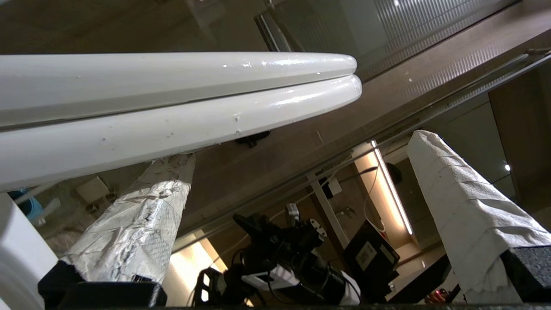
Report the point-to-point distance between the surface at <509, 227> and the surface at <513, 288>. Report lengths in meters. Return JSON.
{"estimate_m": 0.017}
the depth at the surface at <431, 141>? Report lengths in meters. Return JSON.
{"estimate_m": 0.115}
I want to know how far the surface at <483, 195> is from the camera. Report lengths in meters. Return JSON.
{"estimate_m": 0.088}
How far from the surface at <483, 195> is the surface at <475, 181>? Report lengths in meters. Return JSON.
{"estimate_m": 0.007}
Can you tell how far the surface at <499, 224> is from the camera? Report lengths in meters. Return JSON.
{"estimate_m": 0.078}
